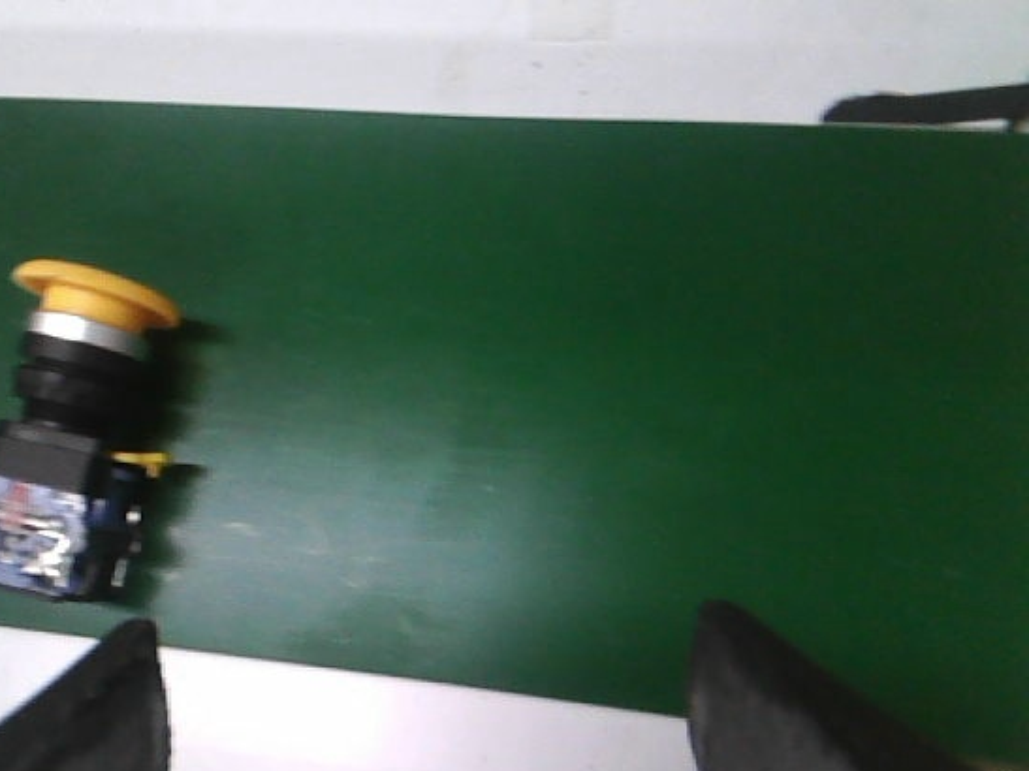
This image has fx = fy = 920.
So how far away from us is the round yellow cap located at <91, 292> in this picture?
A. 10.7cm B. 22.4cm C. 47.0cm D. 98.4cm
B
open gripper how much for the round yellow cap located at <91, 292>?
1.1cm
